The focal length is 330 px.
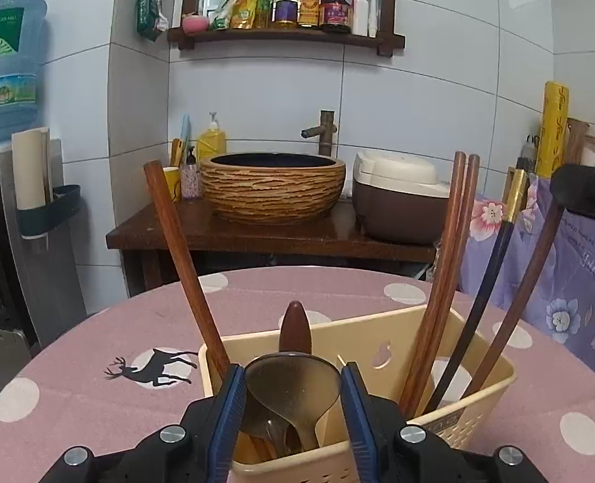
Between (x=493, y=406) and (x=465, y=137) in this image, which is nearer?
(x=493, y=406)

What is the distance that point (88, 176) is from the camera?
2.380 ft

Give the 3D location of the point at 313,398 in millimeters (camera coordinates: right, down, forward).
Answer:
(6, 61, 119)

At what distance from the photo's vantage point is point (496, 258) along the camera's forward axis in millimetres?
156

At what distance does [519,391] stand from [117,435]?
437 millimetres

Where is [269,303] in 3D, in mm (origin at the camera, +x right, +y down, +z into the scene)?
(-39, 87, 464)

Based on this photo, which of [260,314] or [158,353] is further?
[260,314]

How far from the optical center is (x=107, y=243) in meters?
0.72

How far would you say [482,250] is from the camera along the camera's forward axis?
697 millimetres

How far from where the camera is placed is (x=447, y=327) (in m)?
0.18

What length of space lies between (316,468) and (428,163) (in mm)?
715

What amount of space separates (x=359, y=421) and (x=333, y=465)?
33 millimetres

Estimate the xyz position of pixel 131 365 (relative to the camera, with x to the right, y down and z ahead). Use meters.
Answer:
(-0.187, 0.134, 0.320)

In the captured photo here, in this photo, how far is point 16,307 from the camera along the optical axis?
557 mm

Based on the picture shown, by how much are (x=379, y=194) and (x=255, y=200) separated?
0.887ft

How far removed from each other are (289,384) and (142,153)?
95.8cm

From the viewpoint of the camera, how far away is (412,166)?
651 millimetres

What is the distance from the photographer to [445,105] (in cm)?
104.1

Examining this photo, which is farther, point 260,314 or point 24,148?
point 24,148

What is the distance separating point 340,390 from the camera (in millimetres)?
118

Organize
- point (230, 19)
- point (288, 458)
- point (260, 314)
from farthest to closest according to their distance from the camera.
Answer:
point (230, 19), point (260, 314), point (288, 458)

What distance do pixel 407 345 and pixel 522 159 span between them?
1.27 meters

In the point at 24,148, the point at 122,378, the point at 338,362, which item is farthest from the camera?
the point at 24,148
